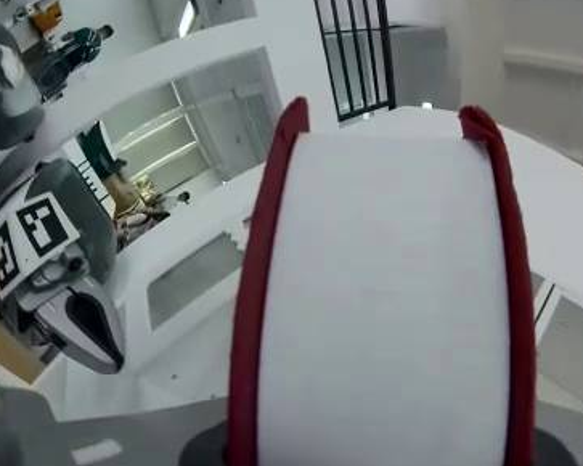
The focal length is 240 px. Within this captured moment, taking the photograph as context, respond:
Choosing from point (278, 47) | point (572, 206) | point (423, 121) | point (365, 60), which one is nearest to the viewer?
point (572, 206)

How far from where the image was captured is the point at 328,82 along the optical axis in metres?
1.69

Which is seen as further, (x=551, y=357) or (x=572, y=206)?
(x=572, y=206)

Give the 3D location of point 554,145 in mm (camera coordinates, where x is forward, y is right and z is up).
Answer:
(1528, 2626, 1086)

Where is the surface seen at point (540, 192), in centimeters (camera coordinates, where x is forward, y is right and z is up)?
(67.0, 101.3, 22.1)

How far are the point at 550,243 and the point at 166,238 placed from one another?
172.1 centimetres

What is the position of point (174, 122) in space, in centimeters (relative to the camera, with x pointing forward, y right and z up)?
(405.0, -201.2, 181.0)

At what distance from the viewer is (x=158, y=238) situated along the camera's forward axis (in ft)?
4.56

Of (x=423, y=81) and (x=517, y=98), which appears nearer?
(x=517, y=98)

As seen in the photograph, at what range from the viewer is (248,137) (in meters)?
2.63

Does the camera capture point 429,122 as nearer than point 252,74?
Yes

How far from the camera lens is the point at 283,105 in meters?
1.65

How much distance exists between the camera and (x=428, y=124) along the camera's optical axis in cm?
157.7

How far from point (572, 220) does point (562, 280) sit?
1.137 feet

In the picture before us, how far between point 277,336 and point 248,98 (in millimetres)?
2417

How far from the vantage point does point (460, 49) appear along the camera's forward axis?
2.00m

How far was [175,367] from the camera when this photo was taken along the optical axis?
438 mm

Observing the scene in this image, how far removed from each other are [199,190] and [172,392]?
17.175 feet

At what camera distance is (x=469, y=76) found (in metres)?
2.09

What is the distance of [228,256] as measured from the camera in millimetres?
554

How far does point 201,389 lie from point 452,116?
2.31m

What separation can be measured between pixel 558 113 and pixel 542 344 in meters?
2.74

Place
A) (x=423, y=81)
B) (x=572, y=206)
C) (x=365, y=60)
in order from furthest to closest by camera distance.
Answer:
(x=423, y=81) → (x=365, y=60) → (x=572, y=206)
